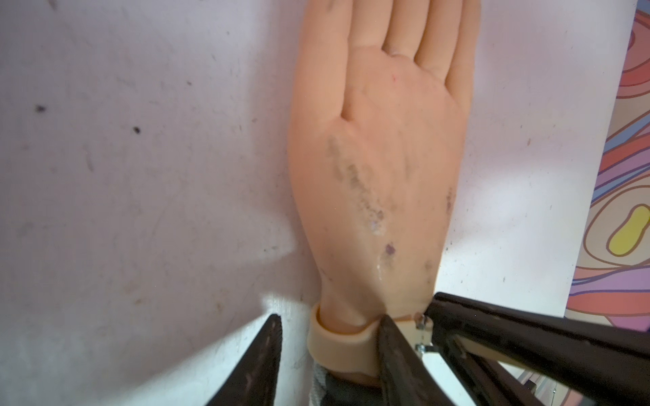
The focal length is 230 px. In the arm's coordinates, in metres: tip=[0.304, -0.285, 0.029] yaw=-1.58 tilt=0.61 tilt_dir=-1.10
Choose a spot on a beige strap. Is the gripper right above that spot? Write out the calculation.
Beige strap: pixel (346, 353)
Going straight down, the gripper lands at: (324, 328)
Error right in the picture ≈ 0.005 m
Error up in the picture ≈ -0.006 m
Picture right, in the arm's axes = (cos(yaw), sin(yaw)) = (cos(-1.58), sin(-1.58)) = (-0.009, -1.000)
Picture up, in the arm's axes = (-sin(yaw), cos(yaw)) = (1.000, -0.009)
Move = error right × picture right + error up × picture up = 0.005 × (-0.009, -1.000) + (-0.006) × (1.000, -0.009) = (-0.006, -0.005) m
Goal = tip + move = (0.304, -0.285) + (-0.006, -0.005) = (0.298, -0.290) m
Length of the move = √((-0.006)² + (-0.005)²) = 0.008 m
Lined up (within 0.02 m)? 0.008 < 0.02, so yes
